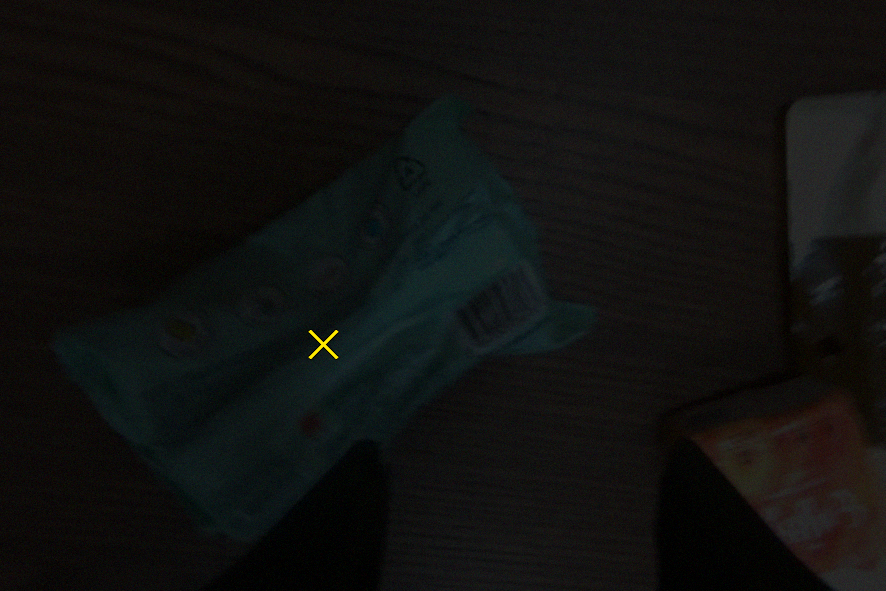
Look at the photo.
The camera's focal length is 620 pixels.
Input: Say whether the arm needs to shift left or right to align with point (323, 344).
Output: left
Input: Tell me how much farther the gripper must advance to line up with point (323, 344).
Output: 49 mm
